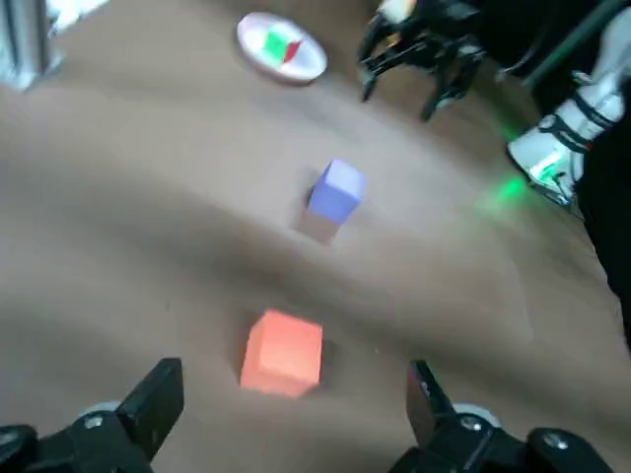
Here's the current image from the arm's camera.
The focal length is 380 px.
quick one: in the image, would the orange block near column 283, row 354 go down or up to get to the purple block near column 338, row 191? up
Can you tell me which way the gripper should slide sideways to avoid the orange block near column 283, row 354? right
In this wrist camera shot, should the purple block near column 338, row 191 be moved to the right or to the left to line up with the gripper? left
